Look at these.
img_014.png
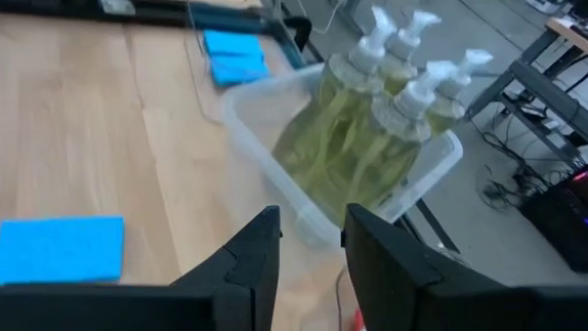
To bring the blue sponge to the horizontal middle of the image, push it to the right.
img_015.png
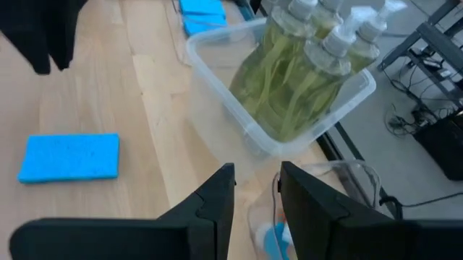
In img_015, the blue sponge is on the left.
